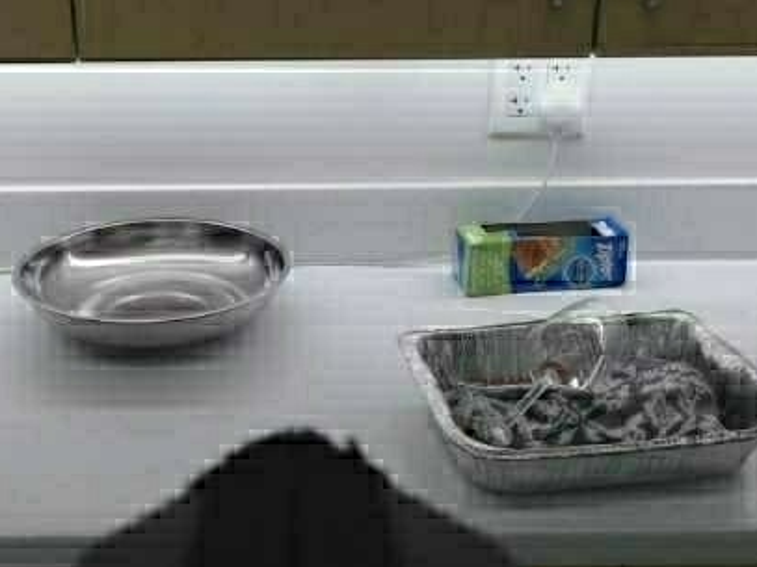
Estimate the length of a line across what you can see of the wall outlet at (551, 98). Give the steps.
Real span ≈ 10.3 cm
Endpoints: (490, 98), (586, 98)
Span in pixels = 586 - 490 = 96 px
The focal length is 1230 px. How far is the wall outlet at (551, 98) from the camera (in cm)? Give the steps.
Depth = focal length * real span / span in pixels = 1230 * 10.3 / 96 = 132.0 cm
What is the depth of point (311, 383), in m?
1.117
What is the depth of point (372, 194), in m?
1.339
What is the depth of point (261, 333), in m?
1.217
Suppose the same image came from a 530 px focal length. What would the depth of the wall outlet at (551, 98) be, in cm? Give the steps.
Depth = focal length * real span / span in pixels = 530 * 10.3 / 96 = 56.9 cm
